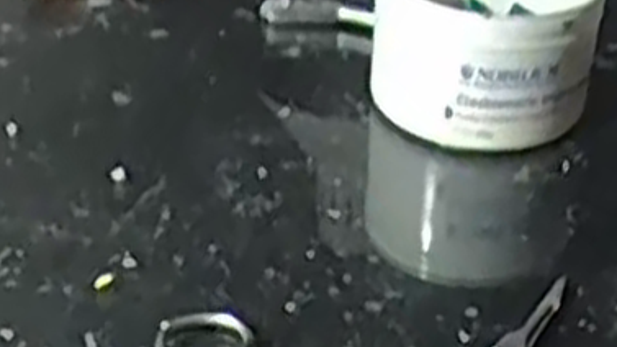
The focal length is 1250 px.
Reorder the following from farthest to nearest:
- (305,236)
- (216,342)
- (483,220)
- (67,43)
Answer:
(67,43)
(483,220)
(305,236)
(216,342)

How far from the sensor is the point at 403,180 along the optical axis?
518 mm

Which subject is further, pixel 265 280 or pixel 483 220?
pixel 483 220

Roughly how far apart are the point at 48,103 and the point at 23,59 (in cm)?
3.9

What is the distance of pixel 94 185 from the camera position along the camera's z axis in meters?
0.470

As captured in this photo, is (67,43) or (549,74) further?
(67,43)

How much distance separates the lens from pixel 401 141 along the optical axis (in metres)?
0.509

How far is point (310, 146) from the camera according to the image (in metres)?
0.501

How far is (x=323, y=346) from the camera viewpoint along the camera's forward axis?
395 mm

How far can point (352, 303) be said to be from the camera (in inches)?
16.30

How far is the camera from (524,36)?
46.4 centimetres

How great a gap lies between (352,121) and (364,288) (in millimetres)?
117

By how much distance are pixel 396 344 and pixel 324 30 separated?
8.73 inches

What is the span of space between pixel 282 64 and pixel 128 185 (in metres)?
0.121

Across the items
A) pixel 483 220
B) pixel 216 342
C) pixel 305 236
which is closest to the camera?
pixel 216 342

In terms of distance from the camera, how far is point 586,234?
1.482 feet

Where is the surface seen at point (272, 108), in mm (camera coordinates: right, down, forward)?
(-15, -27, 525)

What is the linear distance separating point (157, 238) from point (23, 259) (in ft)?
0.148

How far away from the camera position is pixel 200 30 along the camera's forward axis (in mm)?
583

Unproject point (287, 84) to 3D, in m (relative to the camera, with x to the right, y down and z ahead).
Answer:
(-0.009, -0.039, 0.545)

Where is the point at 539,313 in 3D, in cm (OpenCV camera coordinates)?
(7.6, 4.6, 40.4)

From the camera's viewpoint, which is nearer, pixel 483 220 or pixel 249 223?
pixel 249 223
